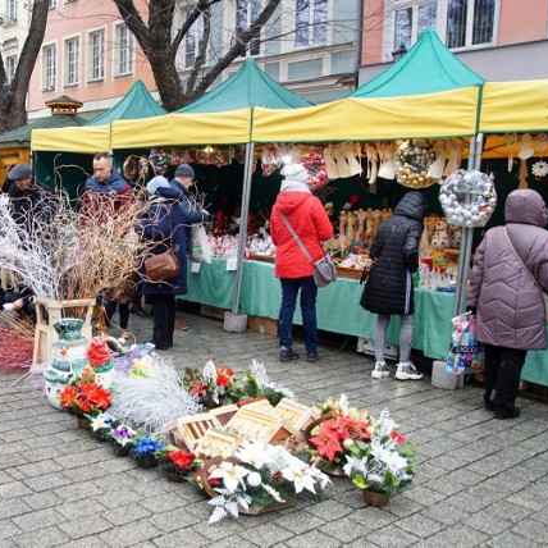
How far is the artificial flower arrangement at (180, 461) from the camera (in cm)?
388.6
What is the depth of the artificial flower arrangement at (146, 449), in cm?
409.8
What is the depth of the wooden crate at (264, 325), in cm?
781.2
